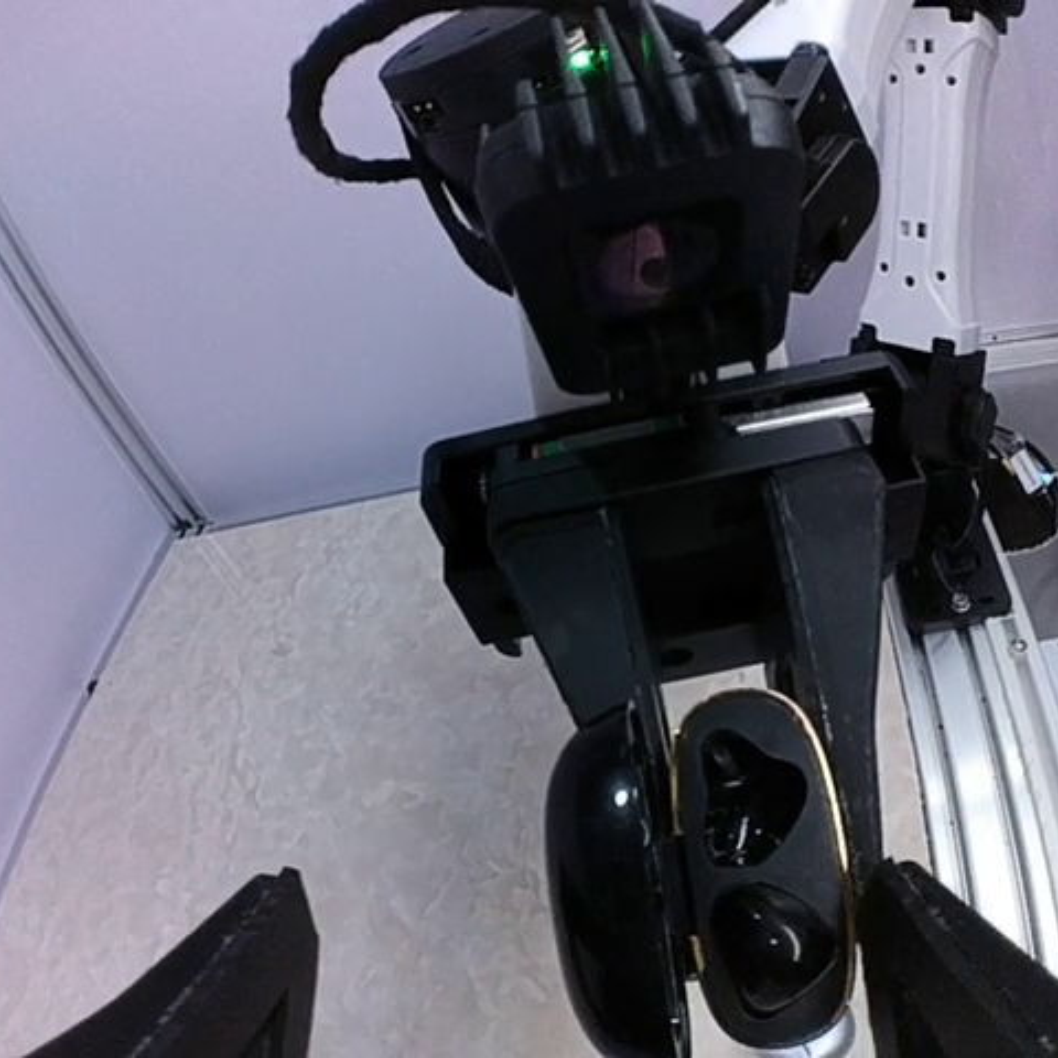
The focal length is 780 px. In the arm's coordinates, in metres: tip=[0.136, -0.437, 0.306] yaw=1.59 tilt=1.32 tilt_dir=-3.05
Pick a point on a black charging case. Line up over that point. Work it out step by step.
Black charging case: at (697, 843)
Going straight down, the gripper lands at: (585, 916)
Error right in the image: about 0.016 m
Error up in the image: about 0.009 m
Image right, in the arm's axes = (cos(yaw), sin(yaw)) = (cos(1.59), sin(1.59)) = (-0.019, 1.000)
Image up, in the arm's axes = (-sin(yaw), cos(yaw)) = (-1.000, -0.019)
Move = error right * image right + error up * image up = 0.016 * (-0.019, 1.000) + 0.009 * (-1.000, -0.019) = (-0.009, 0.016) m
Goal = tip + move = (0.136, -0.437) + (-0.009, 0.016) = (0.127, -0.421) m
Length of the move = sqrt((-0.009)^2 + 0.016^2) = 0.018 m
Lined up to begin with (within 0.02 m)? 0.018 < 0.02, so yes
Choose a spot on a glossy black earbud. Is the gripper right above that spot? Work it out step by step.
Glossy black earbud: at (776, 946)
Going straight down, the gripper lands at: (585, 916)
Error right in the image: about 0.024 m
Error up in the image: about -0.006 m
Image right, in the arm's axes = (cos(yaw), sin(yaw)) = (cos(1.59), sin(1.59)) = (-0.019, 1.000)
Image up, in the arm's axes = (-sin(yaw), cos(yaw)) = (-1.000, -0.019)
Move = error right * image right + error up * image up = 0.024 * (-0.019, 1.000) + (-0.006) * (-1.000, -0.019) = (0.006, 0.024) m
Goal = tip + move = (0.136, -0.437) + (0.006, 0.024) = (0.142, -0.413) m
Length of the move = sqrt(0.006^2 + 0.024^2) = 0.025 m
Lined up (within 0.02 m)? 0.025 >= 0.02, so no
